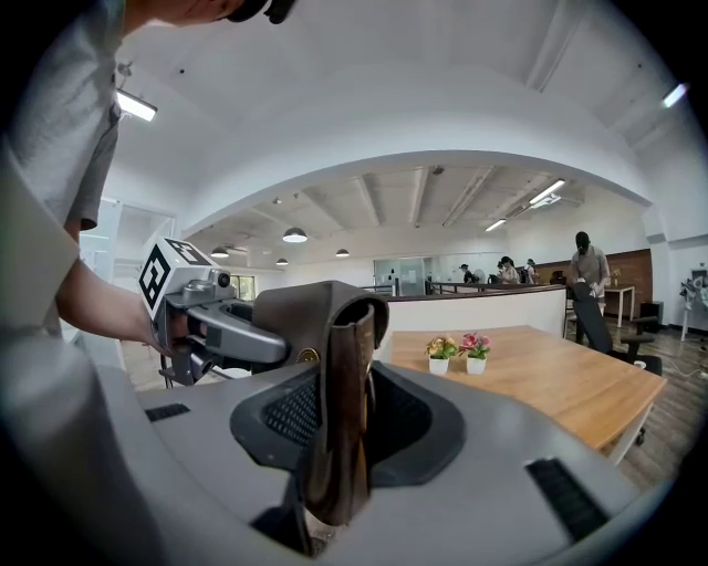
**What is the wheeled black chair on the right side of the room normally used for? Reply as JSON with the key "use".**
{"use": "sitting on"}

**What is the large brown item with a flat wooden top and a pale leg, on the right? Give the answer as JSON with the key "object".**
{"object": "table"}

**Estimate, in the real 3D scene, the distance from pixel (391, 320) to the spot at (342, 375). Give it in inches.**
45.5

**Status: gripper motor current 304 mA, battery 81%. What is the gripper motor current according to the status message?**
The gripper motor current is 304 mA.

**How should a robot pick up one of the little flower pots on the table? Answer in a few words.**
Grip the pot gently, keep it upright

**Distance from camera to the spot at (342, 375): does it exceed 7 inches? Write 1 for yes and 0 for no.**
0

